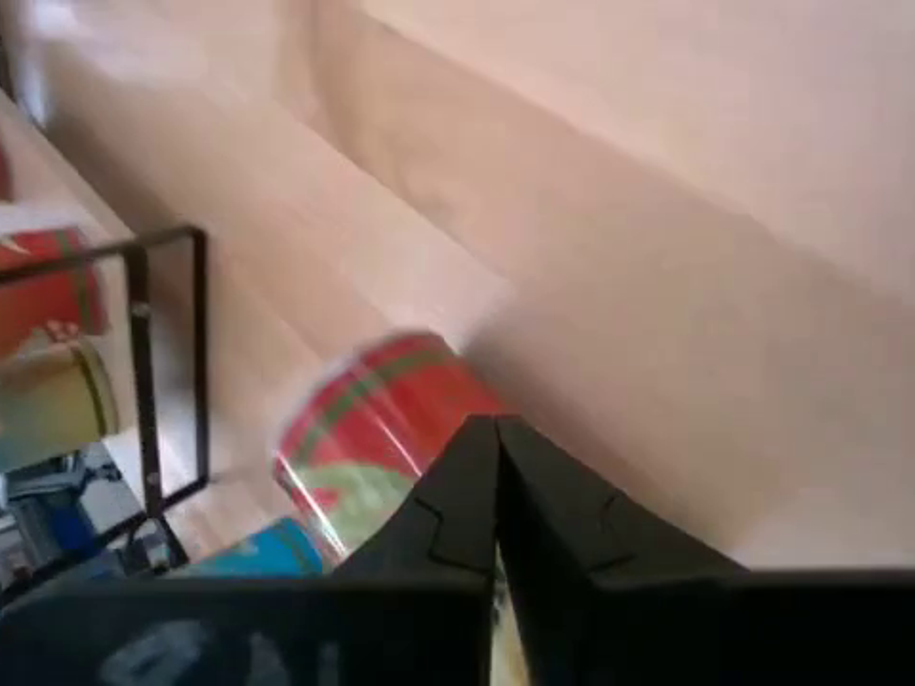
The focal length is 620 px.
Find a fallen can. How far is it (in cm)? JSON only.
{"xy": [378, 429], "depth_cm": 15.1}
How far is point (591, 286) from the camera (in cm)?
16.0
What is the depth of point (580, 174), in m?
0.154
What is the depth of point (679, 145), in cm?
13.4
